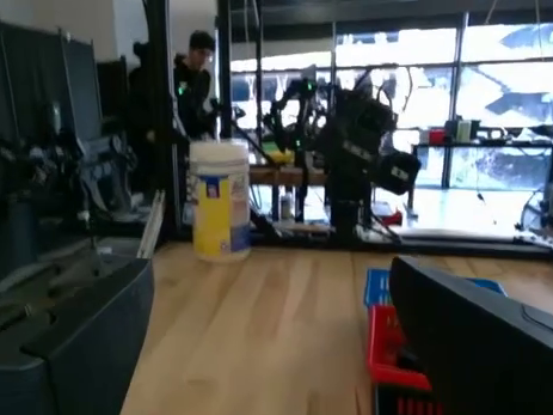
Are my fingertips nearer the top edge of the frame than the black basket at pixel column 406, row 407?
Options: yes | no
yes
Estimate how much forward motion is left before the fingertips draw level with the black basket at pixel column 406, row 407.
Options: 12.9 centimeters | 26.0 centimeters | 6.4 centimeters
12.9 centimeters
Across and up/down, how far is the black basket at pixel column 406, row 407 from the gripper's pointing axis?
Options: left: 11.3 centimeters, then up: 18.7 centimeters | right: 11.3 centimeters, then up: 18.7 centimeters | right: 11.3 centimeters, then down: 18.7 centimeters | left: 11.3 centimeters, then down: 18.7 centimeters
right: 11.3 centimeters, then down: 18.7 centimeters
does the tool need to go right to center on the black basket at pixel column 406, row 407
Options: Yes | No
Yes
